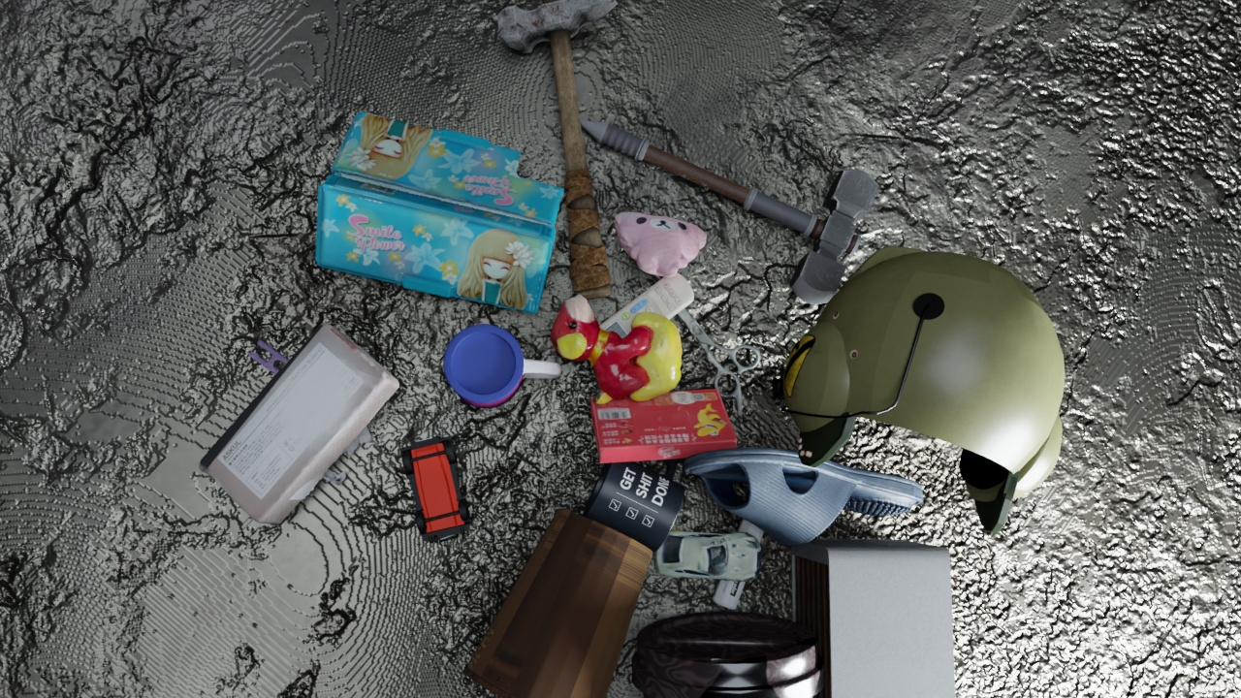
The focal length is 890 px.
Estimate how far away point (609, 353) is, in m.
0.85
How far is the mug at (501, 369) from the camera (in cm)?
87.1
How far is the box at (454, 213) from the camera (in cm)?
87.7
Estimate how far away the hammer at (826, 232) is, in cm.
94.1
